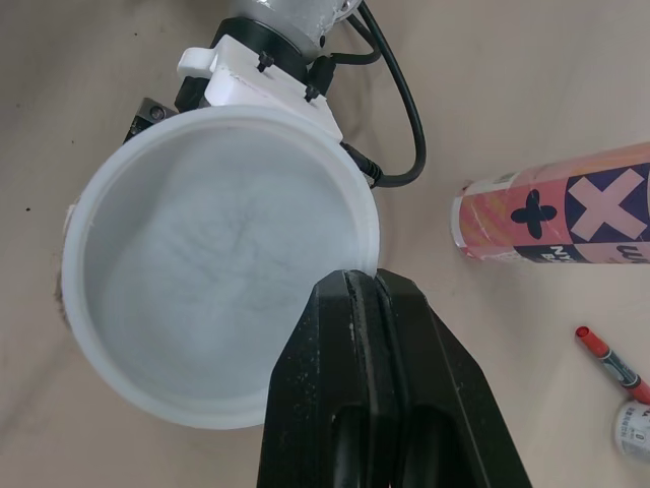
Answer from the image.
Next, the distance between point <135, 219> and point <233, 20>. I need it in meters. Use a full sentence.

The distance of point <135, 219> from point <233, 20> is about 0.132 m.

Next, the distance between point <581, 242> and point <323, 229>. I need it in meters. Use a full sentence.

The distance of point <581, 242> from point <323, 229> is about 0.187 m.

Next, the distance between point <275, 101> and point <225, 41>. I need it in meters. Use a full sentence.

The distance of point <275, 101> from point <225, 41> is about 0.038 m.

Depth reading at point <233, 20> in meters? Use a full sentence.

The photo places point <233, 20> at a depth of 0.181 m.

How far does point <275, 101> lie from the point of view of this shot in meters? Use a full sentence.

By my estimate, point <275, 101> is 0.150 m from the camera.

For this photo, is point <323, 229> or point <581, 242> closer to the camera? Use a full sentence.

In the comparison between point <323, 229> and point <581, 242>, the closer to the camera is point <323, 229>.

